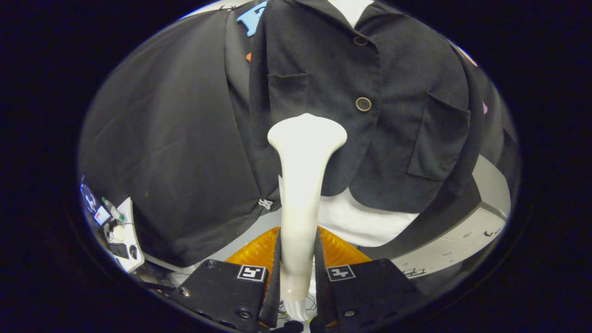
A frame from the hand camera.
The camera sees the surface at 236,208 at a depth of 1190 mm.
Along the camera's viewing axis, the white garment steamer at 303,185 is 130 mm out.
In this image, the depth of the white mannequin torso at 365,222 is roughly 277 mm.
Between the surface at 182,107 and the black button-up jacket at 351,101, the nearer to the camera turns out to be the black button-up jacket at 351,101.
